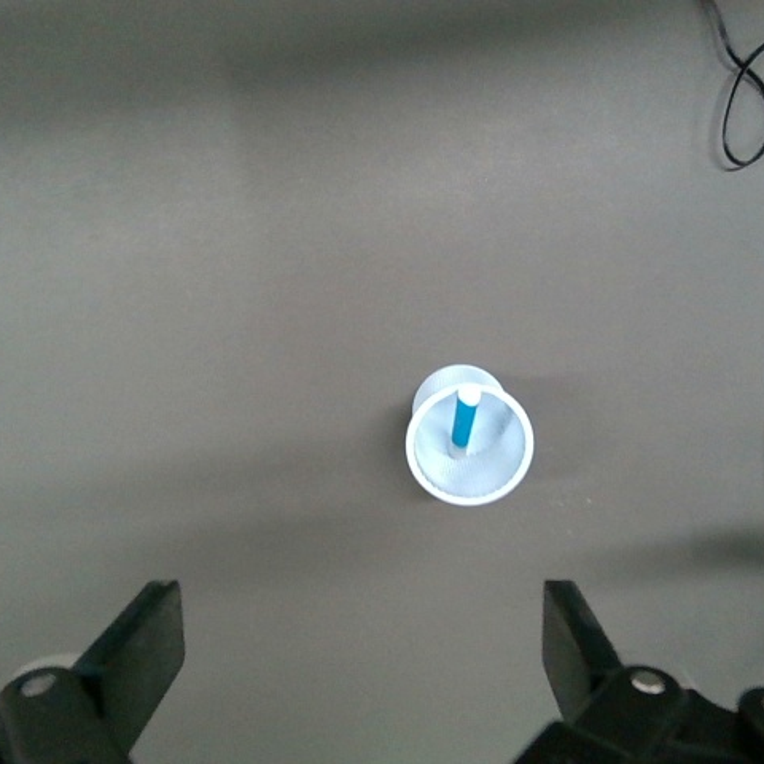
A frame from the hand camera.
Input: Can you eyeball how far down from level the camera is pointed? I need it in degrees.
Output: 79
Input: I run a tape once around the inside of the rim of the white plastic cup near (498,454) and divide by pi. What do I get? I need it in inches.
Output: 3.4
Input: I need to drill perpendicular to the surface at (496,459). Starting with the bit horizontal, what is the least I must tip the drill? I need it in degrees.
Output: 4
